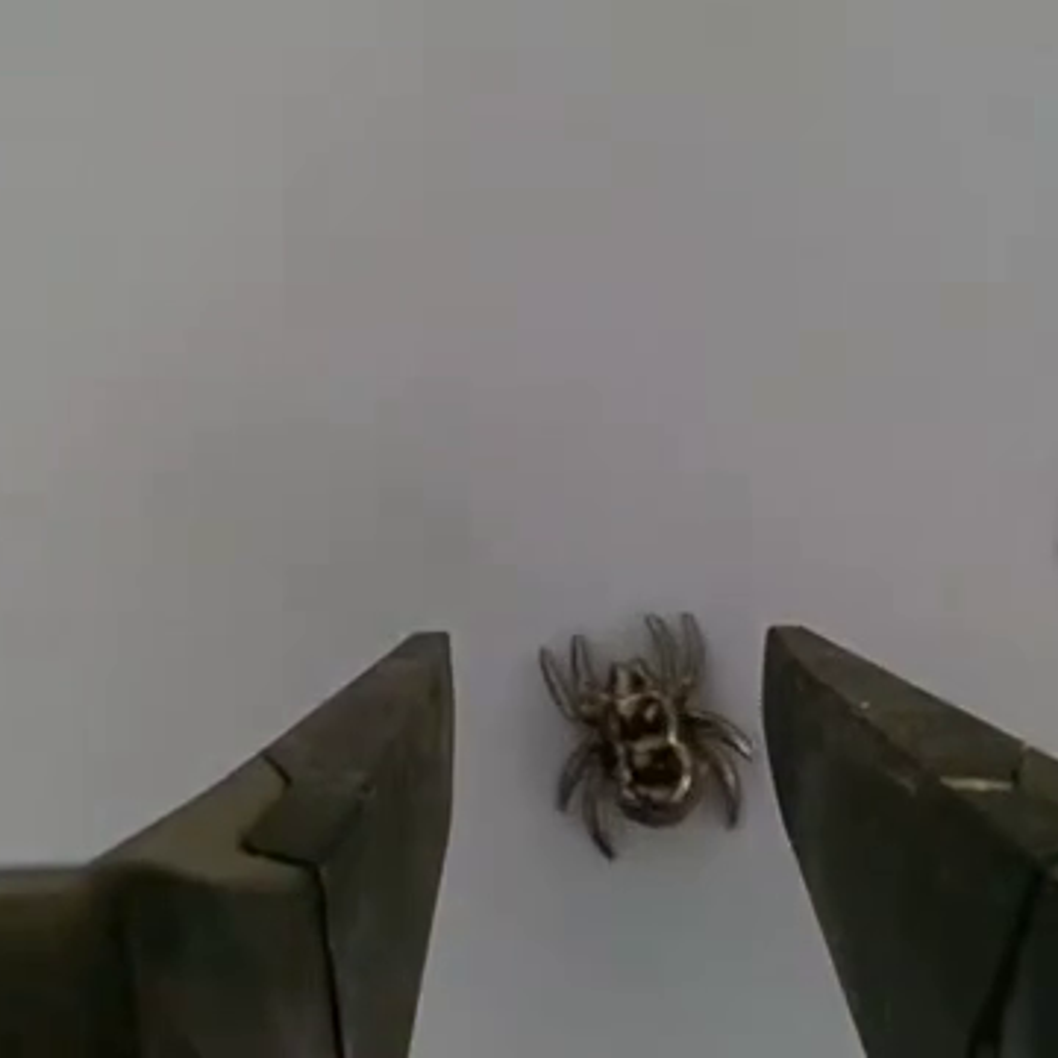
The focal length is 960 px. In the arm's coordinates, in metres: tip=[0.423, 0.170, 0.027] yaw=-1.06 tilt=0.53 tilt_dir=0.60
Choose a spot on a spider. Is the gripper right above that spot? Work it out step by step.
Spider: at (639, 730)
Spot straight below the gripper: (600, 689)
Gap right in the picture ≈ 0.005 m
Gap up in the picture ≈ -0.005 m
Picture right, in the arm's axes = (cos(yaw), sin(yaw)) = (cos(-1.06), sin(-1.06)) = (0.489, -0.872)
Picture up, in the arm's axes = (-sin(yaw), cos(yaw)) = (0.872, 0.489)
Move = gap right × picture right + gap up × picture up = 0.005 × (0.489, -0.872) + (-0.005) × (0.872, 0.489) = (-0.002, -0.007) m
Target = tip + move = (0.423, 0.170) + (-0.002, -0.007) = (0.421, 0.163) m
Distance to move = √((-0.002)² + (-0.007)²) = 0.007 m
Lined up (within 0.02 m)? 0.007 < 0.02, so yes
